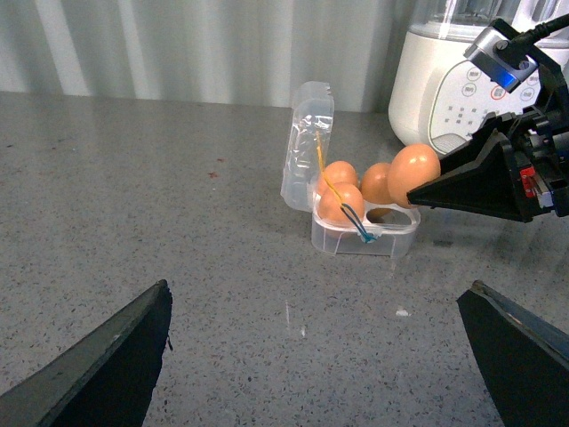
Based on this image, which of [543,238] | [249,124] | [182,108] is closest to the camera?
[543,238]

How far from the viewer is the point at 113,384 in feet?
0.235

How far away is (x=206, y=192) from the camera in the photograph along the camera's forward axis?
0.421 metres

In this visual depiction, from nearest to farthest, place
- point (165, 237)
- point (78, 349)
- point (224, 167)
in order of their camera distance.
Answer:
point (78, 349) < point (165, 237) < point (224, 167)

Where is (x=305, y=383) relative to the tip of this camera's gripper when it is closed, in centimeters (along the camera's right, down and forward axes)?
(0.4, 7.9, 11.4)

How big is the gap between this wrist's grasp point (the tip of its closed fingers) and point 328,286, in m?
0.194

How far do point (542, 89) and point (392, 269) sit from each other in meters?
0.173

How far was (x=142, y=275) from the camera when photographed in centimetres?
29.3

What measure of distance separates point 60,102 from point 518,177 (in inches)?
32.27

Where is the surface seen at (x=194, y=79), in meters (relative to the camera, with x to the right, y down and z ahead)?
(-0.184, -0.286, 0.725)

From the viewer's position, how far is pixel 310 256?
0.325m

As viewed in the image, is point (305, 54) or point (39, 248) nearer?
point (39, 248)

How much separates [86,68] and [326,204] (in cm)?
66.6

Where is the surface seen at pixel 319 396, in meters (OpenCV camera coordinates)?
(0.021, 0.105, 0.210)

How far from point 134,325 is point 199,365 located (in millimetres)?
161

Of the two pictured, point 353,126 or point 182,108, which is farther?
point 182,108

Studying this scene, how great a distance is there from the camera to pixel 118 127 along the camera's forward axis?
1.998 ft

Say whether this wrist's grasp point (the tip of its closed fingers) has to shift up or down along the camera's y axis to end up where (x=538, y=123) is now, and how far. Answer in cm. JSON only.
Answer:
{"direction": "up", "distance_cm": 8.5}

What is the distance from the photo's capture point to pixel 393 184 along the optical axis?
316 mm

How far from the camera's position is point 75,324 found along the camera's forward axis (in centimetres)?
24.7

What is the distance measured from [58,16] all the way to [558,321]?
0.885m

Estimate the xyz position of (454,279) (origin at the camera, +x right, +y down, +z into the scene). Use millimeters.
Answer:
(149, 53, 307)

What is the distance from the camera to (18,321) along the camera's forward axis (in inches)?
9.74

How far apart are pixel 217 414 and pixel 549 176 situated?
260 millimetres

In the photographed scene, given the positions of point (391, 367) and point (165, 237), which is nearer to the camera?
point (391, 367)

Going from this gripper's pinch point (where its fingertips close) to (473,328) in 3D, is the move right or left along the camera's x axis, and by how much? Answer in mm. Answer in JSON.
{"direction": "right", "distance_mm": 42}

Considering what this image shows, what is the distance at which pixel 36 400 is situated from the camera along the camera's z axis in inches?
2.32
